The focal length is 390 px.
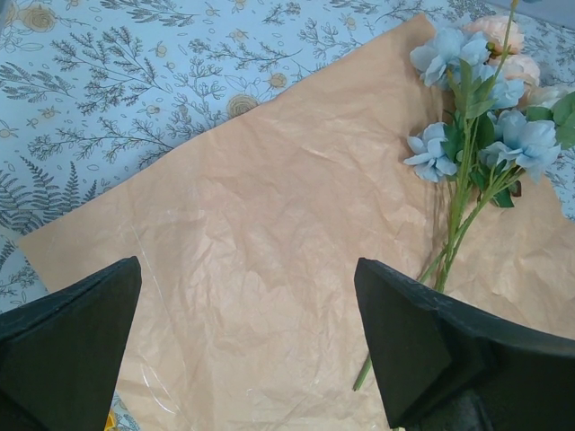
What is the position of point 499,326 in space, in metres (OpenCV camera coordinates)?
(0.045, 0.024, 0.085)

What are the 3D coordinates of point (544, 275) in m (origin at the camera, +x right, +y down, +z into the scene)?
(0.309, 0.073, 0.493)

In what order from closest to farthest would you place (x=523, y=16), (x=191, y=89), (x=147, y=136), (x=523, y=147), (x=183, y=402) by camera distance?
(x=183, y=402) < (x=147, y=136) < (x=191, y=89) < (x=523, y=147) < (x=523, y=16)

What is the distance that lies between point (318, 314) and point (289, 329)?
0.034 meters

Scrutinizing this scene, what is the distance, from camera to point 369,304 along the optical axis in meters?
0.134

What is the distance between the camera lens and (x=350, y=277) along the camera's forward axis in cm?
40.5

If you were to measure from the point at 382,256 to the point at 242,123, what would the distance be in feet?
0.671

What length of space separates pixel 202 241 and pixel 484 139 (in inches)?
13.11

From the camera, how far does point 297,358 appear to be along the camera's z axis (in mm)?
371

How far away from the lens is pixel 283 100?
1.396 feet

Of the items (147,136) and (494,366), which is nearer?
(494,366)

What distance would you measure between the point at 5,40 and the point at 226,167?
0.798ft

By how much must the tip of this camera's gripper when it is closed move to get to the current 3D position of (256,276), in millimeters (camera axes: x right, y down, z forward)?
(-14, 37, 218)

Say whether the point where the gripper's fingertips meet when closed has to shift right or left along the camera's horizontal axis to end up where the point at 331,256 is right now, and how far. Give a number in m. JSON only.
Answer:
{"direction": "right", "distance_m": 0.060}

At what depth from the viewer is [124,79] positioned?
0.374 metres

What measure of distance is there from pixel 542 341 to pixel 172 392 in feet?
1.048

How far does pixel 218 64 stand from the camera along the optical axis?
411mm

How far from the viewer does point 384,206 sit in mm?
439

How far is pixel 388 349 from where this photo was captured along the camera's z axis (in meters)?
0.116

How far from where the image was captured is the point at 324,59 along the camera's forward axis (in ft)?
1.499

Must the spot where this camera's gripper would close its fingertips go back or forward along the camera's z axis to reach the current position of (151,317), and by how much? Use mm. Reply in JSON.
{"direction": "forward", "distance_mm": 181}

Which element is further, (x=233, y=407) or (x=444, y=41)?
(x=444, y=41)

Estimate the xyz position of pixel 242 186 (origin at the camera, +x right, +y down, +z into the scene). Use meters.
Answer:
(-0.045, -0.028, 0.377)

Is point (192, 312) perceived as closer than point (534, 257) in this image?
Yes

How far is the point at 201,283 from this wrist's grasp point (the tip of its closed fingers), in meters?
0.211

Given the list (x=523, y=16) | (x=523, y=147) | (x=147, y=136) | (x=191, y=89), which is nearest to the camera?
(x=147, y=136)
